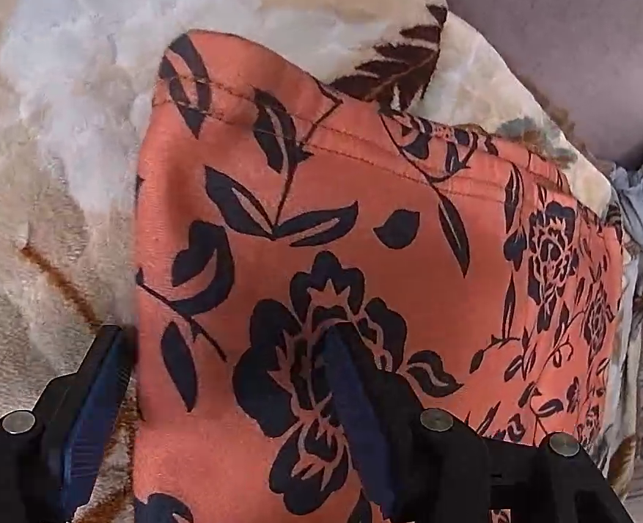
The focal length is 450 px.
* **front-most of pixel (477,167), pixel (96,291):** Pixel (96,291)
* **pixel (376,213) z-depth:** 159 mm
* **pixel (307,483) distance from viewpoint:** 140 mm
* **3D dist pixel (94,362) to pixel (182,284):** 31 mm
